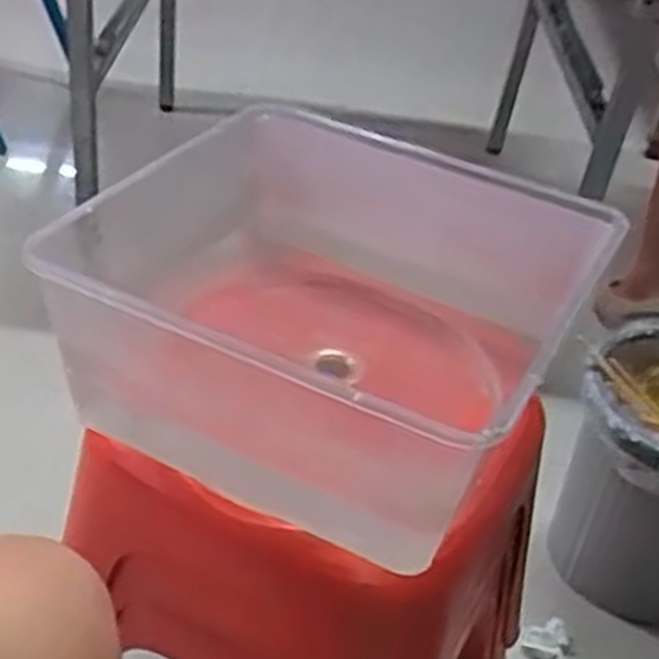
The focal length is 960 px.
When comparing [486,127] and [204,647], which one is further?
[486,127]

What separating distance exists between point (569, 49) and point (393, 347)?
2.802 feet

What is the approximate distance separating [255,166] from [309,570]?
1.017 feet

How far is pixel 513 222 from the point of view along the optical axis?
0.727m

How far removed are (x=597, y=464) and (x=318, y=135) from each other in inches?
22.73

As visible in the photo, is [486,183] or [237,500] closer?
[237,500]

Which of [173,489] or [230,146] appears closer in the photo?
[173,489]

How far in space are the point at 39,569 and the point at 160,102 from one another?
1.813 metres

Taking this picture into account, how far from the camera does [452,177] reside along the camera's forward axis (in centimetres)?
72.9

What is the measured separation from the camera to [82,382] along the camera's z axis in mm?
608

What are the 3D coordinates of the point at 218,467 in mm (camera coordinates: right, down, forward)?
(-67, 83, 574)

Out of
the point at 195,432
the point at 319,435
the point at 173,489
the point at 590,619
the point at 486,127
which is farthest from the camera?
the point at 486,127

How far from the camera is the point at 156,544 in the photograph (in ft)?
2.145

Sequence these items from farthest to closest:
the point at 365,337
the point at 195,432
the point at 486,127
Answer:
the point at 486,127 > the point at 365,337 > the point at 195,432

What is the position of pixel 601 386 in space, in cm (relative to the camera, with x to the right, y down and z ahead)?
(28.2, 6.1, 102.6)

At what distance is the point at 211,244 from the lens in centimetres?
78.8

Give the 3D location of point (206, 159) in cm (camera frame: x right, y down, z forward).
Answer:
(-9.4, -12.8, 73.9)

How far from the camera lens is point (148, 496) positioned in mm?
642

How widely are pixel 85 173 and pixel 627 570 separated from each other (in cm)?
92.2

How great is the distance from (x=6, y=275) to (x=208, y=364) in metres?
1.343

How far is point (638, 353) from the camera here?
3.782 ft

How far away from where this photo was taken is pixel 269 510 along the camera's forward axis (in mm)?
580

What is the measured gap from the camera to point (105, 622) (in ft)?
1.446
